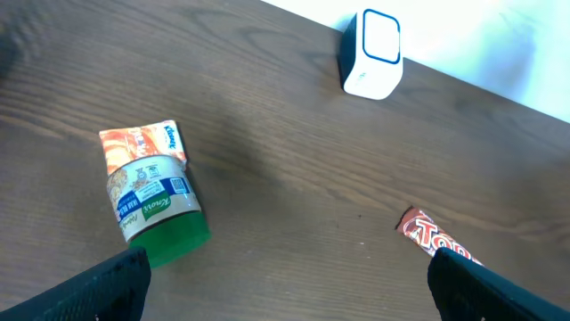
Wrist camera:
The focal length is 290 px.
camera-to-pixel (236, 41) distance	0.443 meters
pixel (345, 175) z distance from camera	0.403 meters
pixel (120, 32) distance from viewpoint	0.376 meters
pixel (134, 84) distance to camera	0.350 meters
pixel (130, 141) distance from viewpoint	0.287 meters
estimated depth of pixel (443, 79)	0.605 meters
